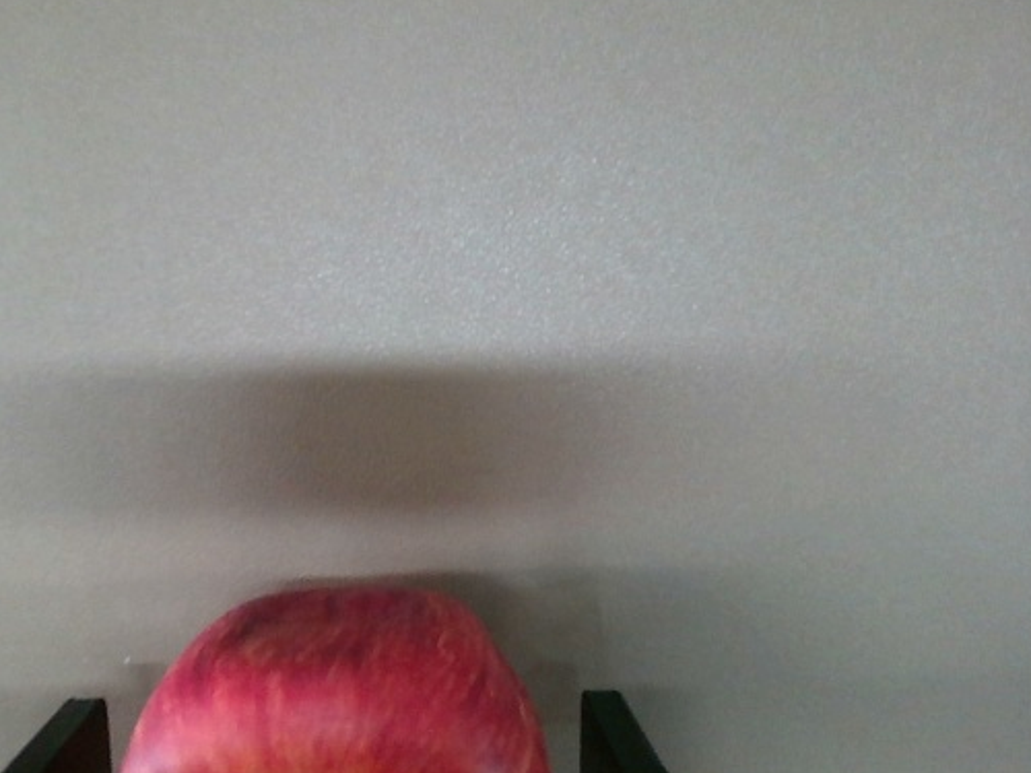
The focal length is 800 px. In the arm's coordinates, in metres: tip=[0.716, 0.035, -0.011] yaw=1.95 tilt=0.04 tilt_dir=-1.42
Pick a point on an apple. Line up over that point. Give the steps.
Apple: pixel (341, 743)
Spot straight below the gripper: (350, 712)
Gap right in the picture ≈ 0.006 m
Gap up in the picture ≈ 0.025 m, ignoring height (the point only appears below the landing spot because of the viewpoint)
Picture right, in the arm's axes = (cos(yaw), sin(yaw)) = (cos(1.95), sin(1.95)) = (-0.370, 0.929)
Picture up, in the arm's axes = (-sin(yaw), cos(yaw)) = (-0.929, -0.370)
Move = gap right × picture right + gap up × picture up = 0.006 × (-0.370, 0.929) + 0.025 × (-0.929, -0.370) = (-0.025, -0.004) m
Target = tip + move = (0.716, 0.035) + (-0.025, -0.004) = (0.691, 0.031) m
Length of the move = √((-0.025)² + (-0.004)²) = 0.025 m
Lined up before moving (within 0.02 m)? 0.025 ≥ 0.02, so no
